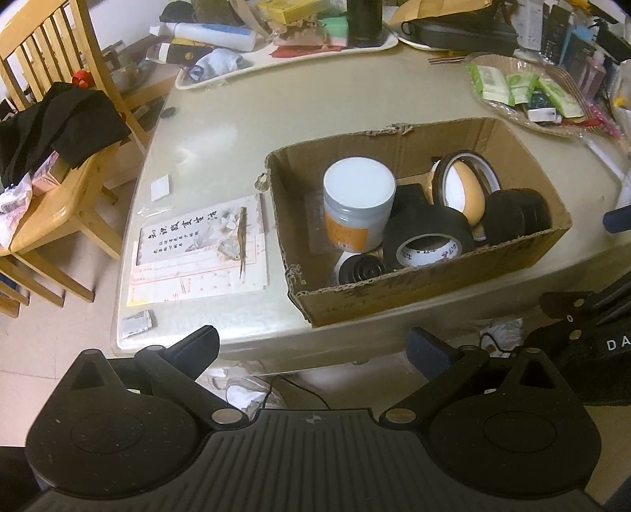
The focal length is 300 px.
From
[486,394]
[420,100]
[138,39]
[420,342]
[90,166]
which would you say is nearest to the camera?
[486,394]

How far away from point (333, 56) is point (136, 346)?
0.535 meters

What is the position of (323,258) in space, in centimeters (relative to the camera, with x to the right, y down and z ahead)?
(0.9, -0.3, 25.4)

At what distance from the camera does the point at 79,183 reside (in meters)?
0.424

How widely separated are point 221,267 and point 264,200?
8.5cm

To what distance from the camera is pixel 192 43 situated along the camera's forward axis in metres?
0.421

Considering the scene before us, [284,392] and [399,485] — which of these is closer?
[399,485]

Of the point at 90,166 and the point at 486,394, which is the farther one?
the point at 90,166

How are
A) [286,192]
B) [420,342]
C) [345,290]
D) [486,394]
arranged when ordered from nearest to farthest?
[486,394]
[420,342]
[345,290]
[286,192]

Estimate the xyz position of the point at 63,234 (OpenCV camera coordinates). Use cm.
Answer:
(-54.8, -6.1, 47.0)

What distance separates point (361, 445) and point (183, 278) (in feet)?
0.868

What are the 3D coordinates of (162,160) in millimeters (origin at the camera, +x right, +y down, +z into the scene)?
(-216, -148, 364)

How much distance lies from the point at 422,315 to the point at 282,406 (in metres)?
0.357

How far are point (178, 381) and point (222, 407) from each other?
1.9cm

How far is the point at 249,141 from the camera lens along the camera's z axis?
1.151 ft

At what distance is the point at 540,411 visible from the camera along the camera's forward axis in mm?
49

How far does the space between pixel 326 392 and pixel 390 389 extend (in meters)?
0.132

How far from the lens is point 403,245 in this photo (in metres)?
0.205

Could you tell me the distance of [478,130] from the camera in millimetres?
240

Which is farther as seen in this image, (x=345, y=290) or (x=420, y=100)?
(x=420, y=100)

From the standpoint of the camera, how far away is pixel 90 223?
473mm

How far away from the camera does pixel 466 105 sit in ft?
1.127

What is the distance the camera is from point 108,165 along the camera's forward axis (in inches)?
21.44
